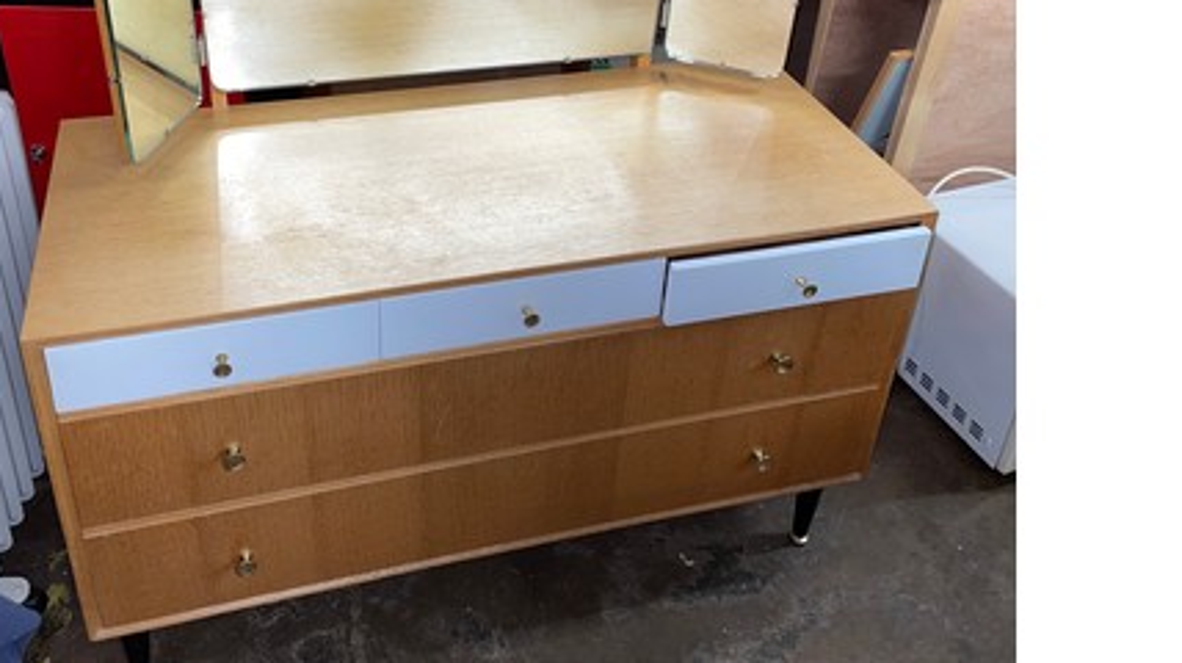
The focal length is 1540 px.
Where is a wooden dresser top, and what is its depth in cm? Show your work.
Pixel: (437, 191)
Edge pixels: (40, 241), (868, 150)
Span in pixels = sqrt((868 - 40)^2 + (241 - 150)^2) = 833 px
True span ≈ 117.1 cm
Depth = focal length * true span / span in pixels = 1540 * 117.1 / 833 = 216.5 cm
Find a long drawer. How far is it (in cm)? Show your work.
Pixel: (468, 404)
Edge pixels: (70, 471), (907, 321)
Span in pixels = sqrt((907 - 70)^2 + (471 - 321)^2) = 850 px
True span ≈ 115.9 cm
Depth = focal length * true span / span in pixels = 1540 * 115.9 / 850 = 210.0 cm
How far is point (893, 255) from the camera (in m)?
2.199
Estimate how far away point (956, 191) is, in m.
2.832
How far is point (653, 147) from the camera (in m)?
2.297
